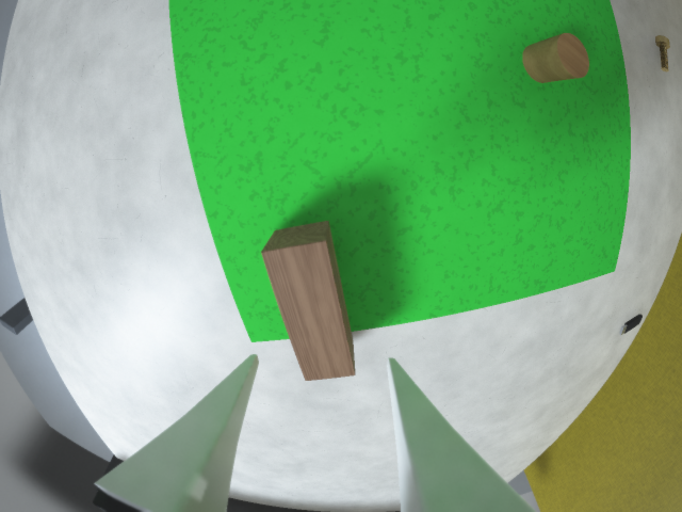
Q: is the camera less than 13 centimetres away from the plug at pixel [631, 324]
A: no
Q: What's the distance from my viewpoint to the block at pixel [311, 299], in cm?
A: 16.8 centimetres
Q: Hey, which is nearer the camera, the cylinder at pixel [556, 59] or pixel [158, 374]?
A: the cylinder at pixel [556, 59]
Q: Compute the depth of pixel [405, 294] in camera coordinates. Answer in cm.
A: 21.2 centimetres
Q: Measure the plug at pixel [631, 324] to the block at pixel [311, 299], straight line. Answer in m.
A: 0.423 metres
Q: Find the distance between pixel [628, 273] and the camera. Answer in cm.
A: 21.3 centimetres
